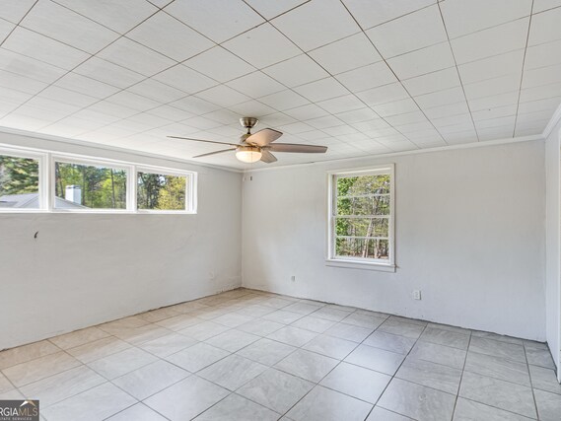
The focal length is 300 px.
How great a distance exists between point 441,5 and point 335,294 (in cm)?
428

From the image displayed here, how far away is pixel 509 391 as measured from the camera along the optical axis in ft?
8.02

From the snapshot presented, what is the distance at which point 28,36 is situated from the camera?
169 cm

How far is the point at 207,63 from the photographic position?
194cm

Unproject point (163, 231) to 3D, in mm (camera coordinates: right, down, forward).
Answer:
(-1845, 327, 4879)

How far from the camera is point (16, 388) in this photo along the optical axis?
8.51 feet

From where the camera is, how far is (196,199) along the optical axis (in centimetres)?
536

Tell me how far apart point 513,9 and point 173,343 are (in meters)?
3.95

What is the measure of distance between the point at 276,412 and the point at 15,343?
10.2 ft

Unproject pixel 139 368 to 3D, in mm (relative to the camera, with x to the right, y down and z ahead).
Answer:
(-1329, 1493, 2932)

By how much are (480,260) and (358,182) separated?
204 cm

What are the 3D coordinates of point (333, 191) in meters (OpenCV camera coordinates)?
(0.91, -0.32, 5.12)

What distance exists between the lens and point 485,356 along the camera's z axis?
10.1 ft

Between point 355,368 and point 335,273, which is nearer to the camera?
point 355,368

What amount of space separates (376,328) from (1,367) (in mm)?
3973

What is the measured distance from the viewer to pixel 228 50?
1.78 metres

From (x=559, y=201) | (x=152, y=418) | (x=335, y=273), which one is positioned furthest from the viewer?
(x=335, y=273)

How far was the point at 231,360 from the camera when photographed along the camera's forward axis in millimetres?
3076

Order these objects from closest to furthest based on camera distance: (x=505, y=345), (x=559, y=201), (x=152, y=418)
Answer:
(x=152, y=418) < (x=559, y=201) < (x=505, y=345)

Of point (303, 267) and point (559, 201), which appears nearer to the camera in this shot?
point (559, 201)

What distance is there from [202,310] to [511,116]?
15.0ft

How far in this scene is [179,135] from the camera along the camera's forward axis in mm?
3632
